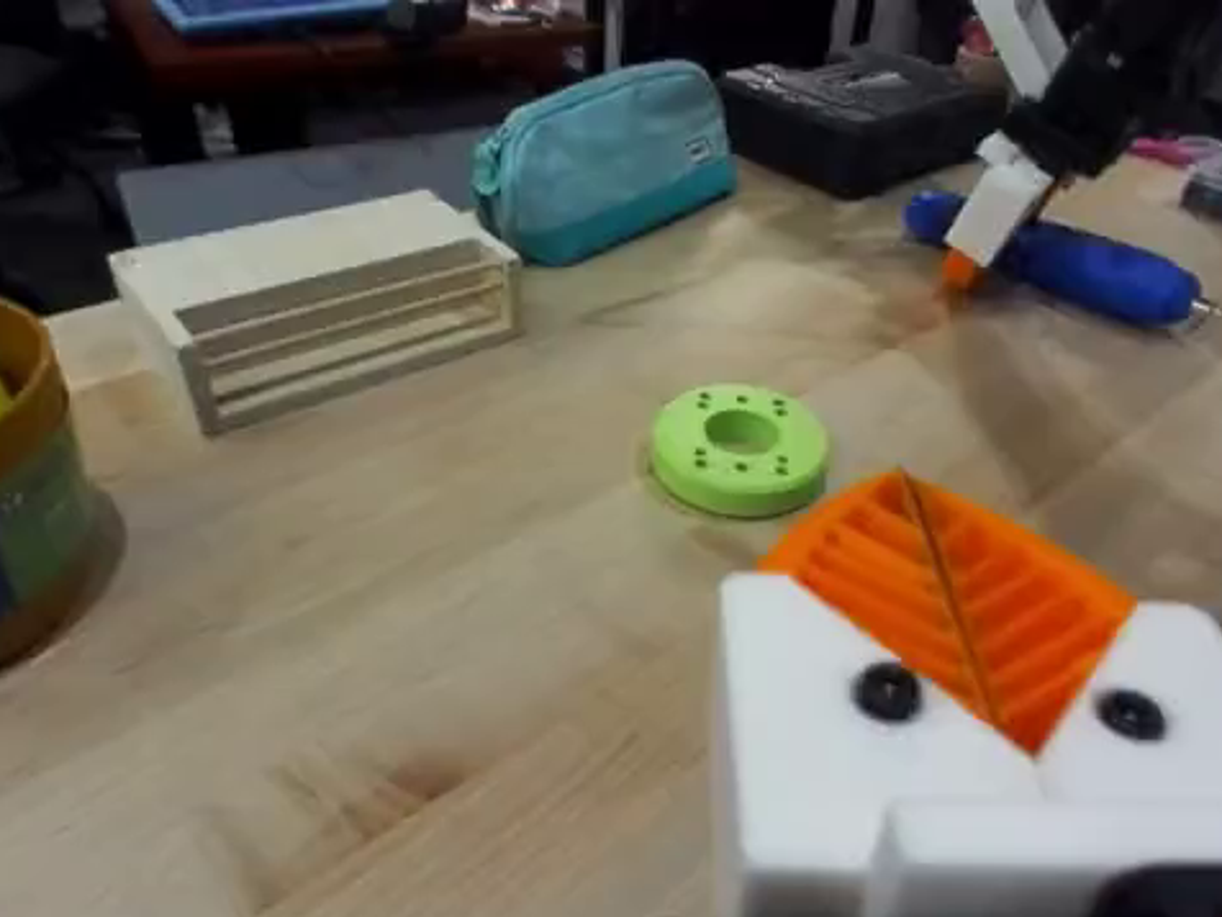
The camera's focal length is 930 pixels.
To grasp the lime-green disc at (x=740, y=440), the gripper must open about 85 mm.
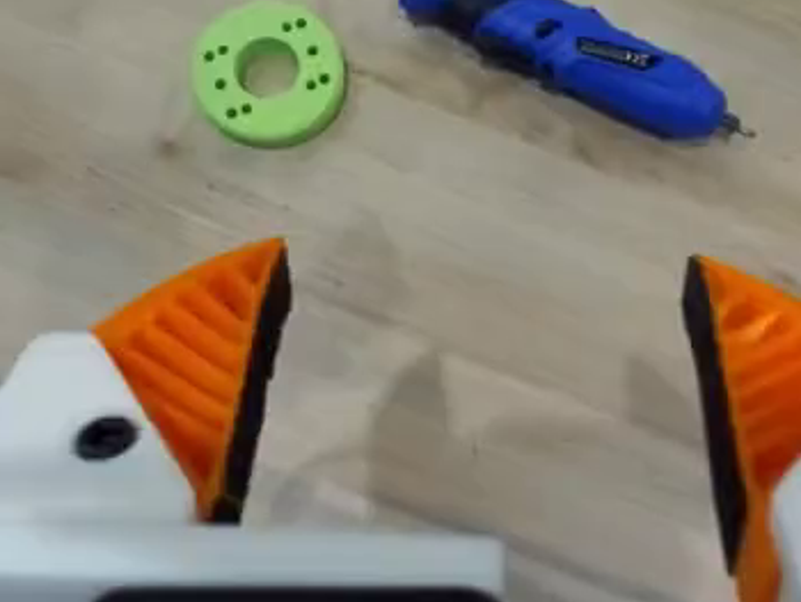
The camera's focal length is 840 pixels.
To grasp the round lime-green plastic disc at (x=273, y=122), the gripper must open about 89 mm.
